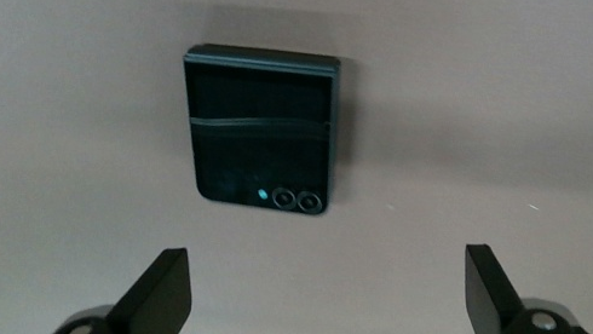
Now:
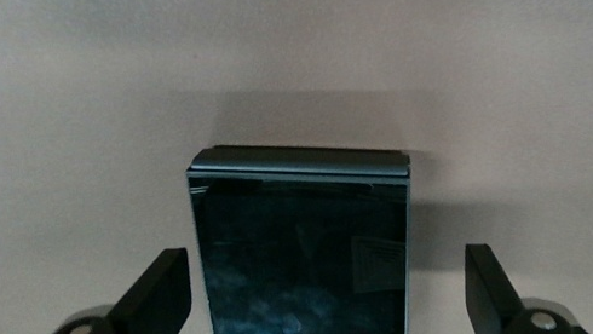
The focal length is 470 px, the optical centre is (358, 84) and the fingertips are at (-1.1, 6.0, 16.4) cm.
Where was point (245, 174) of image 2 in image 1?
[226, 63]
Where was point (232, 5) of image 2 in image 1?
out of view
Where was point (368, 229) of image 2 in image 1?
[305, 107]
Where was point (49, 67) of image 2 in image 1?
out of view
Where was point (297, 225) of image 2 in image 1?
[259, 102]
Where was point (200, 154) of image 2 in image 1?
[193, 48]
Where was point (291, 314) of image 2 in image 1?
[250, 166]
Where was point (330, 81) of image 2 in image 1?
[289, 2]
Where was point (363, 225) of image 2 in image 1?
[302, 104]
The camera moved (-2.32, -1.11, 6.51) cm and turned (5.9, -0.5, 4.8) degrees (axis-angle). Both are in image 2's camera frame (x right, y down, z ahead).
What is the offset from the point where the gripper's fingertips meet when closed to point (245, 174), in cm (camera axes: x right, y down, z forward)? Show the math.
Same point in image 1: (226, 63)
Lens distortion: small
With the camera's turn undone = (226, 63) rotated by (-5.9, 0.5, -4.8) degrees = (231, 122)
Parallax in y = 122 - 174 = -52 px
Pixels from centre = 122 - 84 = 38 px
Depth = (focal length * move down - pixels from centre * move ahead) / parallax = (470 * (-1.11) - 38 * 6.51) / (-52) = (-521.7 - 247.38) / (-52) = -769.08 / (-52) = 14.8 cm
Right of the camera = (x - centre x) * depth / focal length = (245 - 358) * 14.8 / 470 = -3.6 cm
Down from the camera = (y - centre y) * depth / focal length = (174 - 84) * 14.8 / 470 = 2.8 cm
From the fingertips = (right, down, depth) - fingertips = (-3.6, 2.8, 14.8) - (-1.1, 6.0, 16.4) = (-2.5, -3.2, -1.6) cm
Would the fingertips close on that exact spot? no
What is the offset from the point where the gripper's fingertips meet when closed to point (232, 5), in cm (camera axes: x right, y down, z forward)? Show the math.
Same point in image 1: out of view, so can't triangulate
Estimated depth ≈ 14.7 cm
Right of the camera = (x - centre x) * depth / focal length = (232 - 358) * 14.7 / 470 = -3.9 cm
Down from the camera = (y - centre y) * depth / focal length = (5 - 84) * 14.7 / 470 = -2.5 cm
From the fingertips = (right, down, depth) - fingertips = (-3.9, -2.5, 14.7) - (-1.1, 6.0, 16.4) = (-2.8, -8.5, -1.7) cm
Would the fingertips close on that exact spot? no
